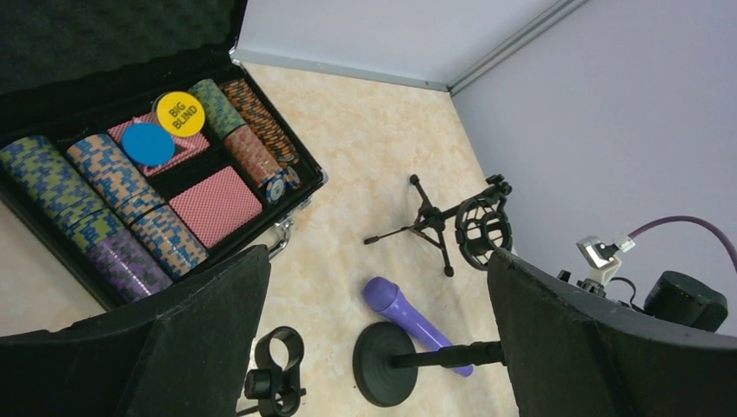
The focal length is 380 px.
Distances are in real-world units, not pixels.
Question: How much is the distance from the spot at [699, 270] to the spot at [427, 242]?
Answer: roughly 52.4 centimetres

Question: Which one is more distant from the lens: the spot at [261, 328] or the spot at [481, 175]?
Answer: the spot at [481, 175]

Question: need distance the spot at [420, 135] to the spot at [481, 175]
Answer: roughly 21.2 centimetres

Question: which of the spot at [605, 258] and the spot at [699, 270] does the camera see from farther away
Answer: the spot at [699, 270]

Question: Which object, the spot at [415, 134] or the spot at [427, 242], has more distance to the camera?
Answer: the spot at [415, 134]

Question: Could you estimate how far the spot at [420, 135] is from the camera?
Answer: roughly 79.0 centimetres

